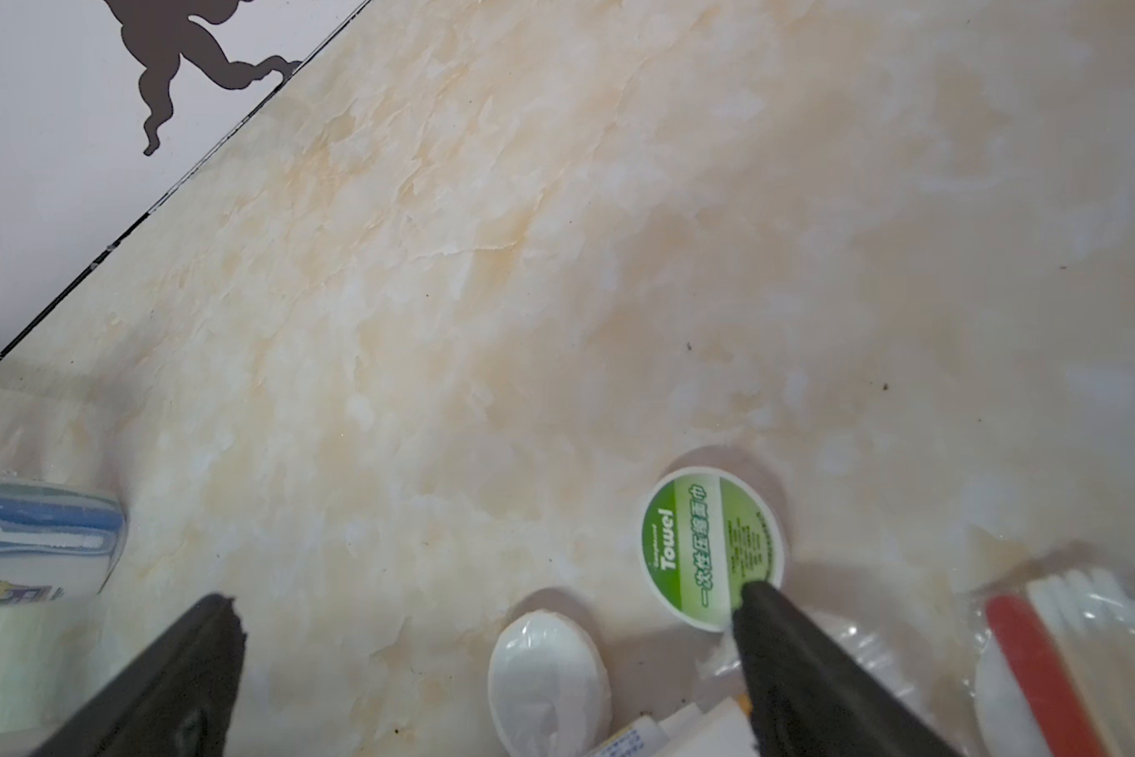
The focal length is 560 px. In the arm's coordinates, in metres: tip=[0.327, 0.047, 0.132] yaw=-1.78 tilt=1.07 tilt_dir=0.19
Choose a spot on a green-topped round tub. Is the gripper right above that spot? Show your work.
Green-topped round tub: pixel (711, 548)
Spot straight below the gripper: (710, 620)
Gap right in the picture ~ 0.004 m
Gap up in the picture ~ 0.020 m
Picture right, in the arm's axes = (cos(yaw), sin(yaw)) = (cos(-1.78), sin(-1.78)) = (-0.208, -0.978)
Picture up, in the arm's axes = (-sin(yaw), cos(yaw)) = (0.978, -0.208)
Move = gap right * picture right + gap up * picture up = 0.004 * (-0.208, -0.978) + 0.020 * (0.978, -0.208) = (0.019, -0.008) m
Goal = tip + move = (0.327, 0.047) + (0.019, -0.008) = (0.346, 0.039) m
Length of the move = sqrt(0.019**2 + (-0.008)**2) = 0.021 m
Lined up (within 0.02 m)? 0.021 >= 0.02, so no
